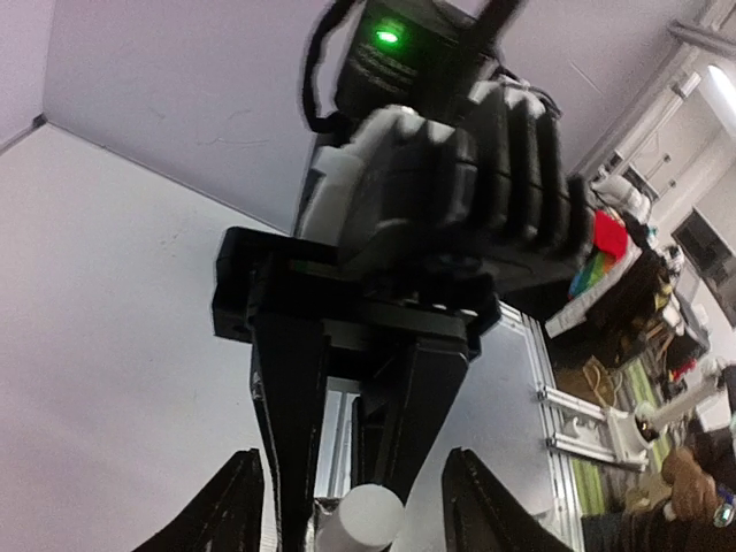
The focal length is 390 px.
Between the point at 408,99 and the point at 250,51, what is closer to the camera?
the point at 408,99

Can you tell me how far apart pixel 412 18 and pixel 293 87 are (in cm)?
53.8

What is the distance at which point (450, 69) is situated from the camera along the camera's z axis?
0.441 feet

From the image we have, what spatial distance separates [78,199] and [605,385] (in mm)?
2421

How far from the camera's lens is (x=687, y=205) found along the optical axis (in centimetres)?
360.6

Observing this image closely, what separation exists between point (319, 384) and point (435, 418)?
0.038m

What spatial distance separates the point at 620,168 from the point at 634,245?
2676 millimetres

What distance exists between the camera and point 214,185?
73.1cm

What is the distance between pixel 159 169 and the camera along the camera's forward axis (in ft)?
2.287

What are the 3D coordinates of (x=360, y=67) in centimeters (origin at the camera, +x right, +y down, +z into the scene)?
(0.1, -7.9, 14.0)

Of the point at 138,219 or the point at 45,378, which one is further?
the point at 138,219

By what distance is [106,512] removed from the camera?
1.005 feet

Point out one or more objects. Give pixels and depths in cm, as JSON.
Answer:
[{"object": "green lamp", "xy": [386, 36], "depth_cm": 12.8}]

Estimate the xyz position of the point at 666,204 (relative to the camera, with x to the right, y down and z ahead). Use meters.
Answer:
(3.856, -0.809, 3.810)

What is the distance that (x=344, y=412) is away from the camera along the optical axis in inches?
21.10

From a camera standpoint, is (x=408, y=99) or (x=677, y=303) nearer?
(x=408, y=99)

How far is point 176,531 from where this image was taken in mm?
55

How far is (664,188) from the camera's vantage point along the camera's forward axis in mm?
3720
